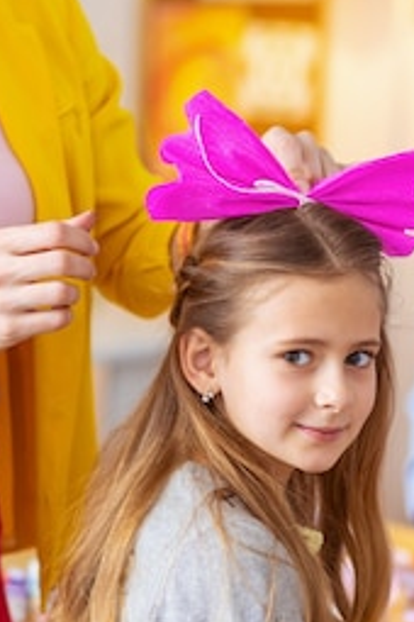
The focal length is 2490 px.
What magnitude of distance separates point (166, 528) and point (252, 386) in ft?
0.41

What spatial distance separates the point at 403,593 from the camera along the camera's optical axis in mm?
2749

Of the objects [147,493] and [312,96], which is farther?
[312,96]

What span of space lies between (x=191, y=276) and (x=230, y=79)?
243cm

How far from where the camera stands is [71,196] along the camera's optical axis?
2.21 metres

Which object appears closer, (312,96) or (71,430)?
(71,430)

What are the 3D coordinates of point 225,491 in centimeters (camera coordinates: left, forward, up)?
(-1, 189, -14)

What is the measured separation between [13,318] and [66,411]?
34cm

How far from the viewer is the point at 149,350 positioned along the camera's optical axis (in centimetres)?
403

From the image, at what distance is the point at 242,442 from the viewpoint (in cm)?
192

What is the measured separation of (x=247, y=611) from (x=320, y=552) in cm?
22

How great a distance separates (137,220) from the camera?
2.28 m

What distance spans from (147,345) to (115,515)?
2116 millimetres

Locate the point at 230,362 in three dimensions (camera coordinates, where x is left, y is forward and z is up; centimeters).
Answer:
(-2, 191, -4)

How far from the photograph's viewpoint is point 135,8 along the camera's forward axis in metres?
4.20

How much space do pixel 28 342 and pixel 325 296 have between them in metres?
0.35

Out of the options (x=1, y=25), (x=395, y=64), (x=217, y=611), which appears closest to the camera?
(x=217, y=611)

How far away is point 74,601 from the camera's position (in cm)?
195

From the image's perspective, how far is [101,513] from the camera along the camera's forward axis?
76.3 inches

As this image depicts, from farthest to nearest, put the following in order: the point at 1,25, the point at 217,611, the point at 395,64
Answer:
the point at 395,64 > the point at 1,25 > the point at 217,611

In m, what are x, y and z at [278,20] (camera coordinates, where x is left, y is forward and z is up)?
(-0.13, 4.40, 0.51)

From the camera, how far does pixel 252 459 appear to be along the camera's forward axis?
1910mm
